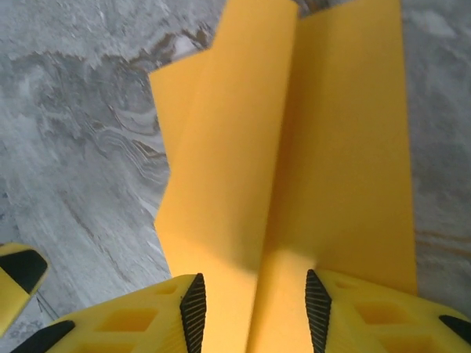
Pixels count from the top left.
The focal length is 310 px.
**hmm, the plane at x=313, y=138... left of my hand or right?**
Right

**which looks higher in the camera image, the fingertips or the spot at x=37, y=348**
The fingertips

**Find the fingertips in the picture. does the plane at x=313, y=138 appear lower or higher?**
Higher

